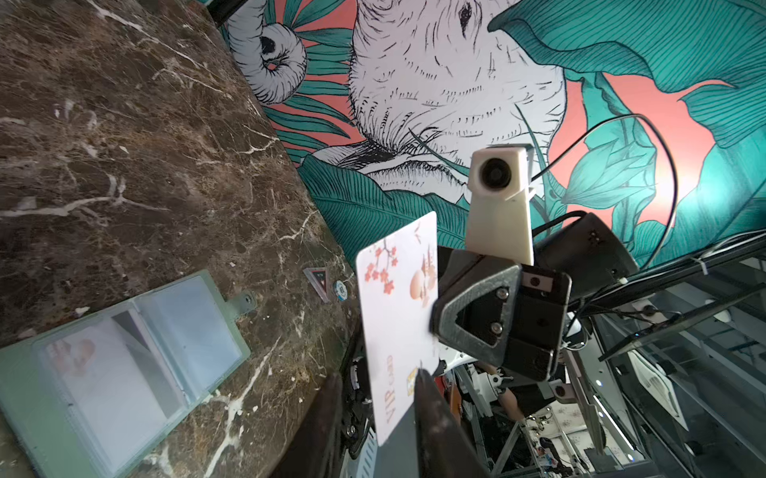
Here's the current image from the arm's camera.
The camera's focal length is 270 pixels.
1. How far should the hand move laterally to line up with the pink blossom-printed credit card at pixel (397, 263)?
right: 10 millimetres
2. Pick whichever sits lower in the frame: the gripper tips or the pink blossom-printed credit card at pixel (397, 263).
the gripper tips
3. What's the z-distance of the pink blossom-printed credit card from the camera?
about 103 millimetres
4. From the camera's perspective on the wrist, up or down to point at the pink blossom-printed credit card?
up
